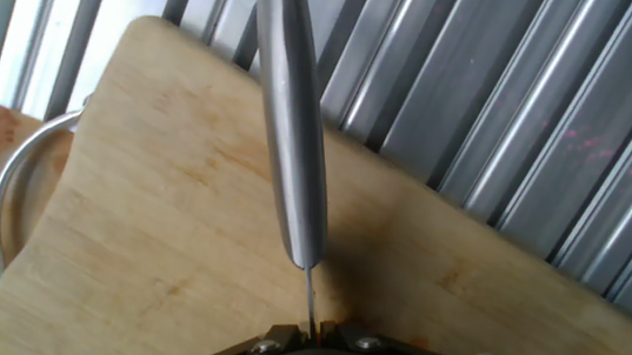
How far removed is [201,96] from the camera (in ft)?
0.858

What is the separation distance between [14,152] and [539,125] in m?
0.274

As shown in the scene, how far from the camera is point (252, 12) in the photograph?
0.265 meters

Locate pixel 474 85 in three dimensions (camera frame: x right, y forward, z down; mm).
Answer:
(81, 269, -47)

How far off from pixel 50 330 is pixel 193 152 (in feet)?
0.444

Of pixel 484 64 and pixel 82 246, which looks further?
pixel 82 246

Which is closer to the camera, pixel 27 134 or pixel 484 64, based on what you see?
pixel 484 64

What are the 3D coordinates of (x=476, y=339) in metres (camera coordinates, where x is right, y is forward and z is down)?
(0.088, 0.291, 0.089)

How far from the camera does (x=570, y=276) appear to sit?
0.294 meters

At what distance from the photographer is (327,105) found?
0.276 meters

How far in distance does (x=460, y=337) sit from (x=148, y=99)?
0.680 feet

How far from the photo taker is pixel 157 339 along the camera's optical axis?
29.9 centimetres

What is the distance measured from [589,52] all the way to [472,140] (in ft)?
0.229

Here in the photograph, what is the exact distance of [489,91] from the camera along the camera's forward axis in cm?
27.0

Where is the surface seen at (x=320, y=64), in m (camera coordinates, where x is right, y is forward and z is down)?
(0.002, 0.271, -0.058)

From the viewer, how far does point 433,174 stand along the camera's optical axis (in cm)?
28.3

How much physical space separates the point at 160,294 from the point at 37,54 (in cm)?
14.0

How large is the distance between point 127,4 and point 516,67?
19.6 centimetres

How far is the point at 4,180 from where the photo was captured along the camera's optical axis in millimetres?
289

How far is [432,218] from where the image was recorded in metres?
0.272
